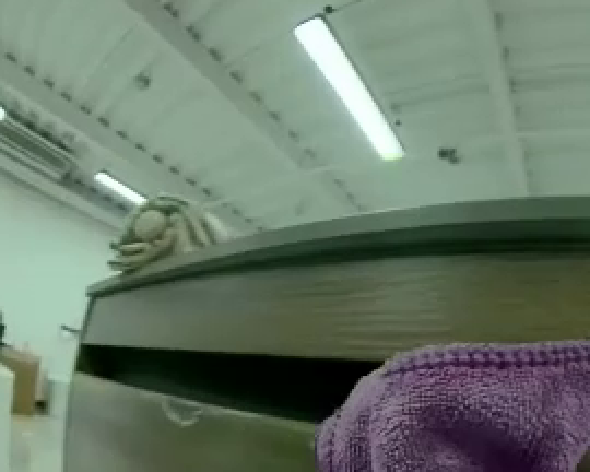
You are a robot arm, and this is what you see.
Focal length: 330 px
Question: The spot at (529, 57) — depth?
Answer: 181.9 centimetres.

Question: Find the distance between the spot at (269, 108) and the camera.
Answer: 311.5 centimetres.

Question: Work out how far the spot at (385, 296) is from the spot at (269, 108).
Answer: 319.2 centimetres.

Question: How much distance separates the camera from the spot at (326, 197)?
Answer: 367.9 centimetres.

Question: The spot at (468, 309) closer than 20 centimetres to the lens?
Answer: Yes.

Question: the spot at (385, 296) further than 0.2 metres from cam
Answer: No.

